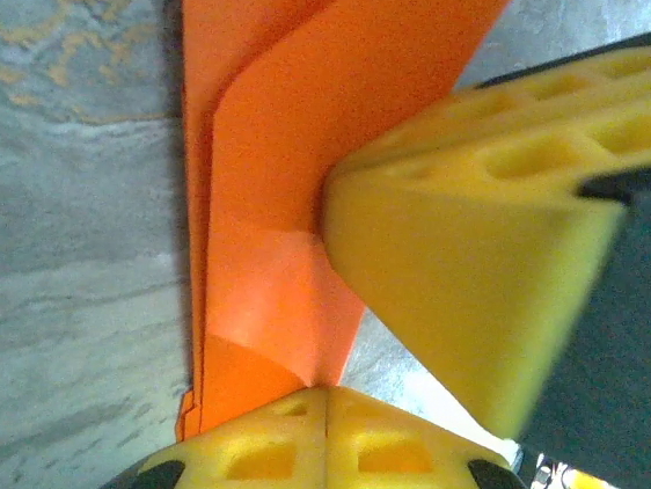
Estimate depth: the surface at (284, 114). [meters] I'd say 0.061m.
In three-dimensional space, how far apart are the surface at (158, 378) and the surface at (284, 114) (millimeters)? 40mm
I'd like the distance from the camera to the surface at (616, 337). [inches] That's 2.0in.
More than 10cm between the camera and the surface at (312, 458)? No.
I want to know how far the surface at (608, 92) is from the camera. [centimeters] It's about 6.6cm away.
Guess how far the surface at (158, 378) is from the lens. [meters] It's about 0.062m away.
